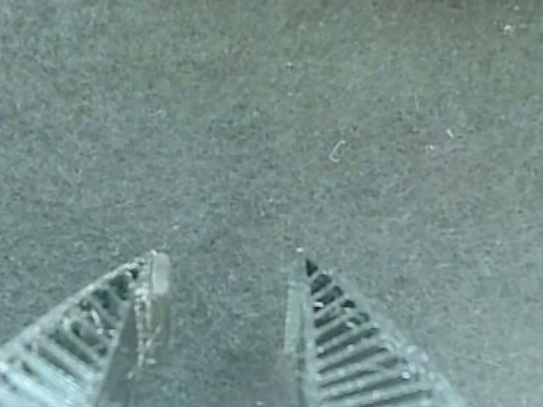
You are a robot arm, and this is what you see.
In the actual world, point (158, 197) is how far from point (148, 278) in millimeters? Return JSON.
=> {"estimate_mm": 27}
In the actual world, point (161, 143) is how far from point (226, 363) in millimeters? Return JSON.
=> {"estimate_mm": 49}
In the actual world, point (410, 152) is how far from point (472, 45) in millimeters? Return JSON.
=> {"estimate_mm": 26}
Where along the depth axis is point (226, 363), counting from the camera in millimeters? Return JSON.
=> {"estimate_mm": 144}
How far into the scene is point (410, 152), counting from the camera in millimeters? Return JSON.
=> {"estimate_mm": 146}
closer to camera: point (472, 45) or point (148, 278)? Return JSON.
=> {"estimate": "point (148, 278)"}
